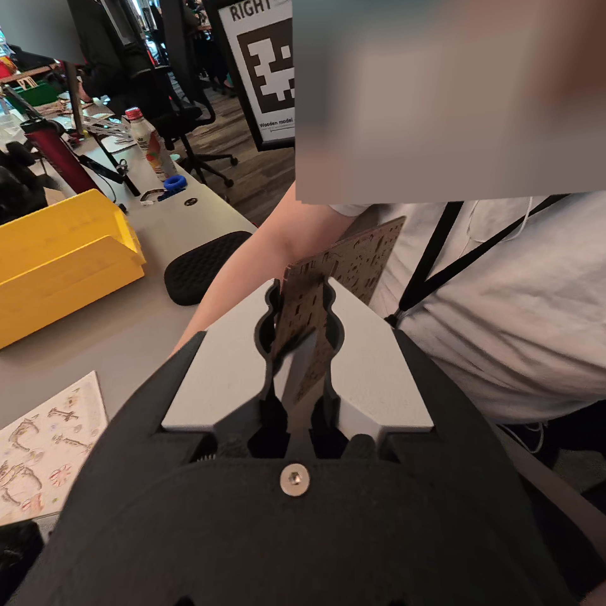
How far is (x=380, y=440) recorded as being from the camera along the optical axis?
0.209 ft

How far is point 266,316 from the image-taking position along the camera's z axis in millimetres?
103

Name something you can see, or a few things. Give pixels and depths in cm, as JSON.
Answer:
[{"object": "yellow bin", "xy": [65, 255], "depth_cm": 38.7}, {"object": "printed parts sheet", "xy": [42, 446], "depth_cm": 31.5}, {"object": "thin brown wooden sheet", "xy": [360, 255], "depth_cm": 17.0}]

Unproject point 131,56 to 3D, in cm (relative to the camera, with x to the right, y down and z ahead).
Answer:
(-103.4, -148.5, 153.5)

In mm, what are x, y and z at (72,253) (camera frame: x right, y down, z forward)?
(-354, -75, 391)

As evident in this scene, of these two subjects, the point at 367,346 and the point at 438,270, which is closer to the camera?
the point at 367,346

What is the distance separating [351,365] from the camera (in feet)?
0.263

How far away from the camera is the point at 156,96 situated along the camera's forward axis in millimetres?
1584

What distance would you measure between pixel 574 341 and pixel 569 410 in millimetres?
169

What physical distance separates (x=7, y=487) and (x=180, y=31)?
2.313 metres

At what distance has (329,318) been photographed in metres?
0.104

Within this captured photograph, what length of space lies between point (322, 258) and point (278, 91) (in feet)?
2.317

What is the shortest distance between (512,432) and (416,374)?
0.420 meters

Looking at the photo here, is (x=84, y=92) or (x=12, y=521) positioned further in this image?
(x=84, y=92)

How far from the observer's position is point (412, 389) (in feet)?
0.237

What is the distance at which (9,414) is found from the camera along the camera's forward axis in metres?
0.349

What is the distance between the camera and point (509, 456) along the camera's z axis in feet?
0.801

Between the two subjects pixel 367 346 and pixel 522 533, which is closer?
pixel 522 533
